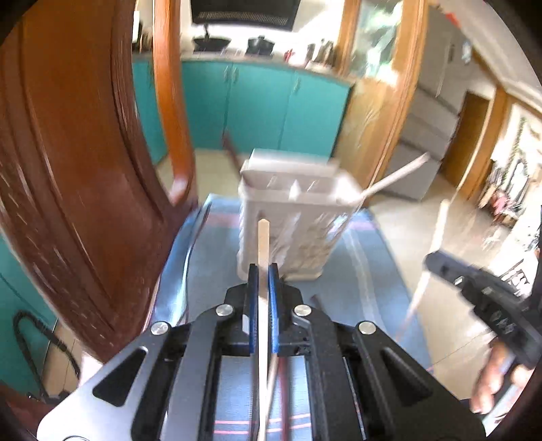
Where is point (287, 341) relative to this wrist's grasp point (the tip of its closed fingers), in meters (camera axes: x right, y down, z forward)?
(0.009, 0.010, -0.064)

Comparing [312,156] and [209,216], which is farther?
[312,156]

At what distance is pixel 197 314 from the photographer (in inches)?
9.29

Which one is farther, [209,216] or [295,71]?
[295,71]

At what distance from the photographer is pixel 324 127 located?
130.3cm

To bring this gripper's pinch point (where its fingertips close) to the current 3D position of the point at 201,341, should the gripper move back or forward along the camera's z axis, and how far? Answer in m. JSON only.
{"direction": "back", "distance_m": 0.072}

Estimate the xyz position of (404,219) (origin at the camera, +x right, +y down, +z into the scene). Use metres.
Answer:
(1.006, -0.001, 1.250)

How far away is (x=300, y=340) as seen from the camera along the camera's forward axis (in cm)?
6.6

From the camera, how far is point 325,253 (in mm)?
299

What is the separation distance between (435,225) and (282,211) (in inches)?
68.71

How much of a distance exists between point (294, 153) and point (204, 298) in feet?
4.54

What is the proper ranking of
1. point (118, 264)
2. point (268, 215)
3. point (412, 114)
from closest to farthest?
point (118, 264)
point (268, 215)
point (412, 114)

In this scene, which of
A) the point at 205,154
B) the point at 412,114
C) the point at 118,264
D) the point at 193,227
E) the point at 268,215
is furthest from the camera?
the point at 205,154

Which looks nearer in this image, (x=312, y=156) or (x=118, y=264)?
(x=118, y=264)

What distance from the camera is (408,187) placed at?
53.34 inches

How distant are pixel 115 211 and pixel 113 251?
40 millimetres

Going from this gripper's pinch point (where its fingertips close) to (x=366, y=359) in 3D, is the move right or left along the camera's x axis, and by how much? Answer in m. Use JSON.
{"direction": "right", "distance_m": 0.034}

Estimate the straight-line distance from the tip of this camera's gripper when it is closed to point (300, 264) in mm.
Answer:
191

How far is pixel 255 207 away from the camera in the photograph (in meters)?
0.23

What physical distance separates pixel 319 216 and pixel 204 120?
53.31 inches

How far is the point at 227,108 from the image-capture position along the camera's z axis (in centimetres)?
125.2

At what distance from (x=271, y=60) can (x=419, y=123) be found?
1085 mm

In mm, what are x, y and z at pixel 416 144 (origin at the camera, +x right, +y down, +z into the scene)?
(1090, -536, 1117)

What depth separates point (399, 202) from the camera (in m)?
1.42

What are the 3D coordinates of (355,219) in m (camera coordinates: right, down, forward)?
(0.200, 0.000, 0.426)

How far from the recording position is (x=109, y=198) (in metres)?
0.16

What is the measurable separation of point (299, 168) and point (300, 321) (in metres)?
0.23
